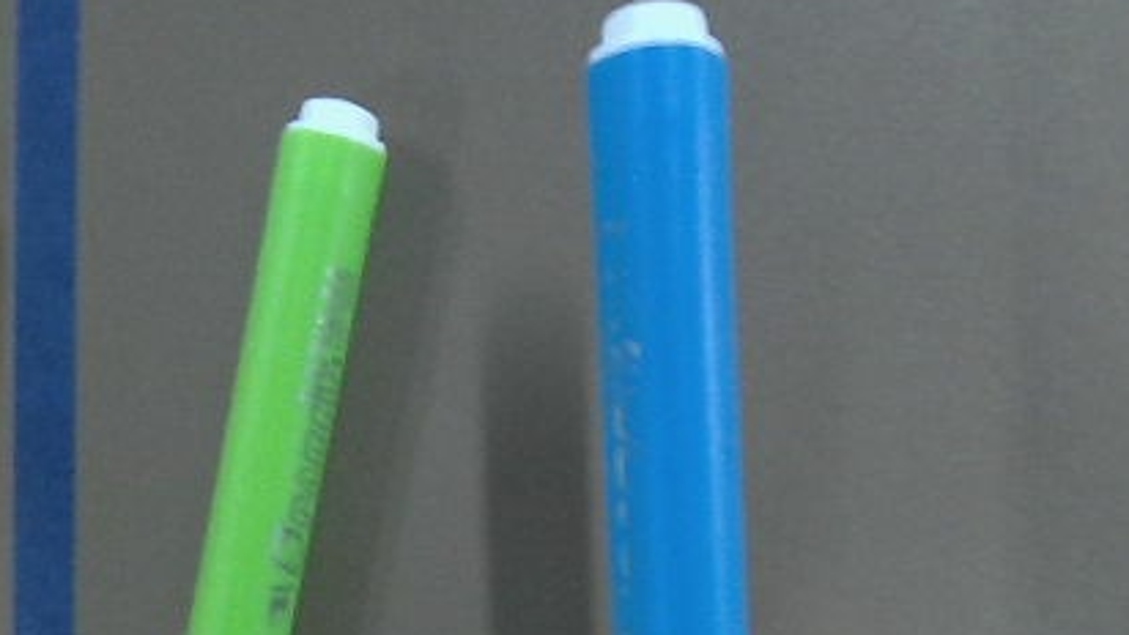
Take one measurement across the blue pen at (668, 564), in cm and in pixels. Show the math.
Actual span ≈ 1.5 cm
Edge pixels: (609, 567), (746, 562)
Span in pixels = √((746 − 609)² + (567 − 562)²) = 137 px
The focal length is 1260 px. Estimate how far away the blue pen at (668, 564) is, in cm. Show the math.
Depth = focal length × actual span ÷ span in pixels = 1260 × 1.5 ÷ 137 = 13.8 cm
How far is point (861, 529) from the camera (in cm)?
19.8
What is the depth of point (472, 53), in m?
0.198
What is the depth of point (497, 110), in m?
0.199
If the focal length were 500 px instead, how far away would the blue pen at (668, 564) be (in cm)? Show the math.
Depth = focal length × actual span ÷ span in pixels = 500 × 1.5 ÷ 137 = 5.5 cm
